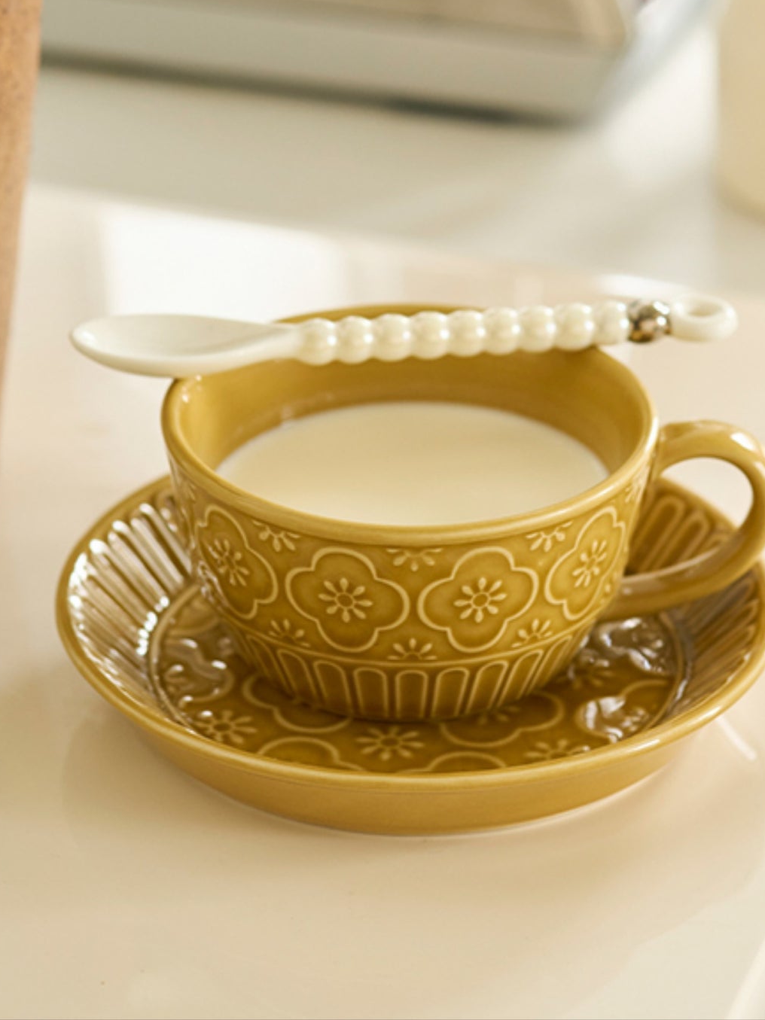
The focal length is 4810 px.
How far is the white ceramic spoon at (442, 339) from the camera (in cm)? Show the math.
Edge pixels: (74, 347), (735, 326)
True size parallel to the image plane ≈ 14.1 cm
Size in pixels = sqrt((735 - 74)^2 + (347 - 326)^2) = 661 px
Depth = focal length * true size / size in pixels = 4810 * 14.1 / 661 = 102.6 cm
